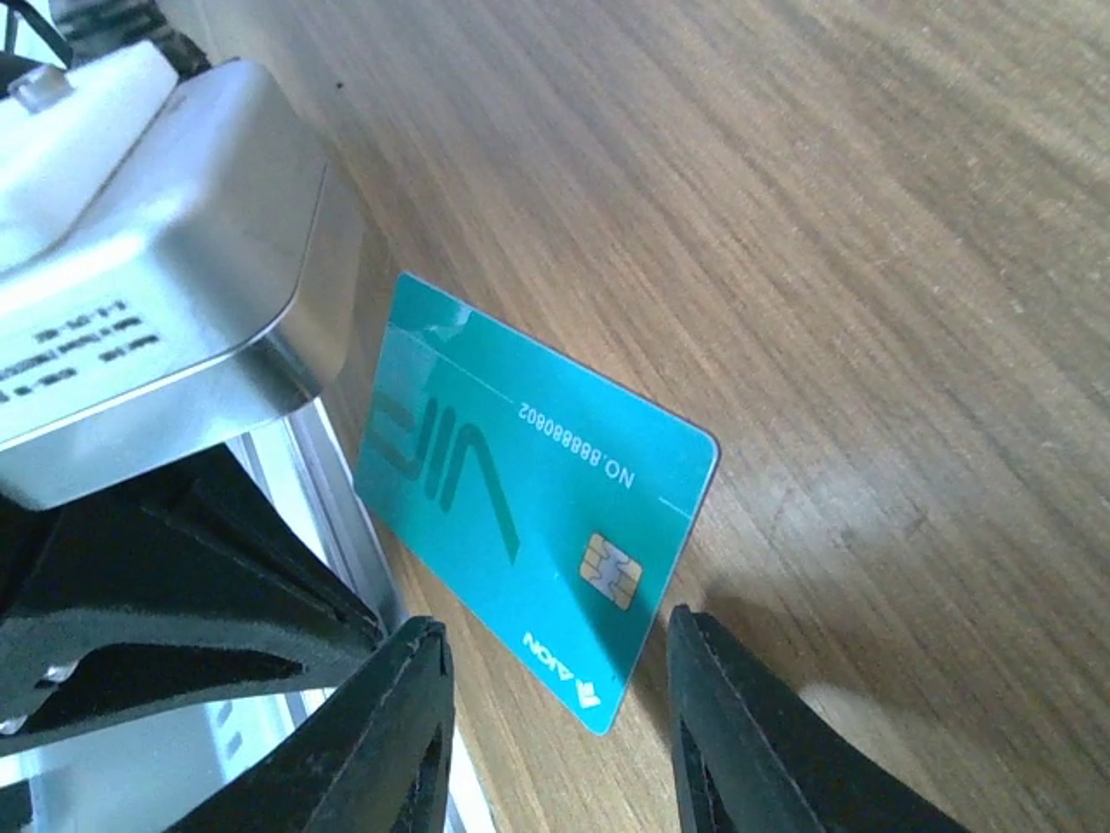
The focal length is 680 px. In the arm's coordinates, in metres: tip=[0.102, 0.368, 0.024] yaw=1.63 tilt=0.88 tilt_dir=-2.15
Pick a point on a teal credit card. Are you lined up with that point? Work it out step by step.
Teal credit card: at (545, 490)
Where the gripper would land, going straight down: (625, 630)
Offset right in the image ~ -0.016 m
Offset up in the image ~ 0.021 m
Image right, in the arm's axes = (cos(yaw), sin(yaw)) = (cos(1.63), sin(1.63)) = (-0.059, 0.998)
Image up, in the arm's axes = (-sin(yaw), cos(yaw)) = (-0.998, -0.059)
Move = offset right * image right + offset up * image up = -0.016 * (-0.059, 0.998) + 0.021 * (-0.998, -0.059) = (-0.020, -0.017) m
New position = tip + move = (0.102, 0.368) + (-0.020, -0.017) = (0.082, 0.351) m
Distance to move = sqrt((-0.020)**2 + (-0.017)**2) = 0.026 m
Lined up (within 0.02 m)? 0.026 >= 0.02, so no
